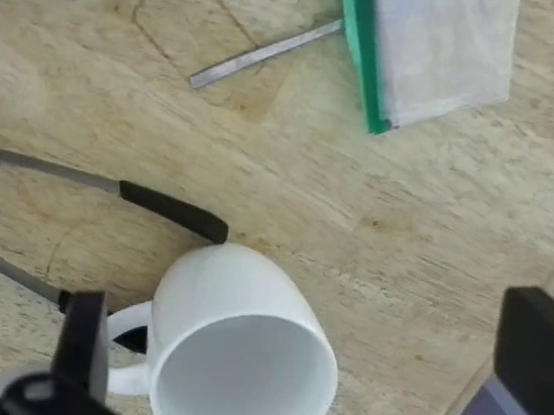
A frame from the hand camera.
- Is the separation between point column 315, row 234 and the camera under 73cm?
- Yes.
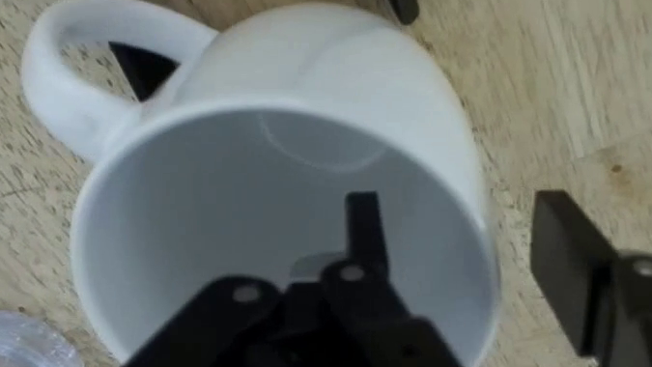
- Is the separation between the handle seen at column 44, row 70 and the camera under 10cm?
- No.
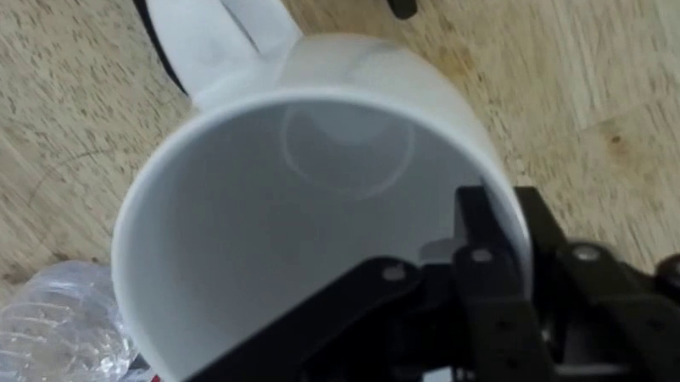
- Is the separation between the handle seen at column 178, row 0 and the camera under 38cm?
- Yes.
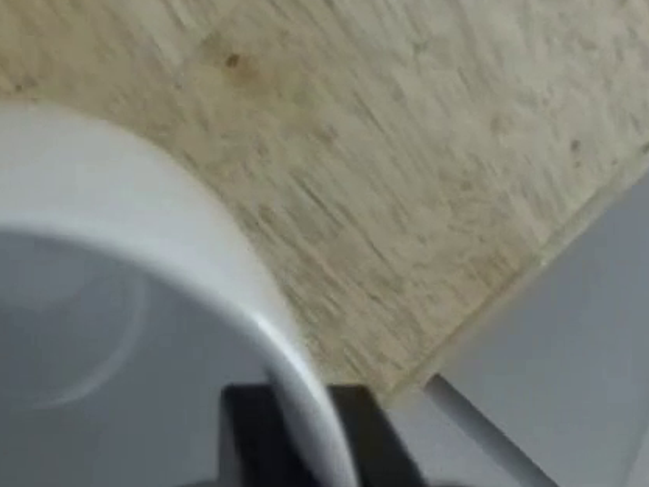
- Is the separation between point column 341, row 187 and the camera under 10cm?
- No.
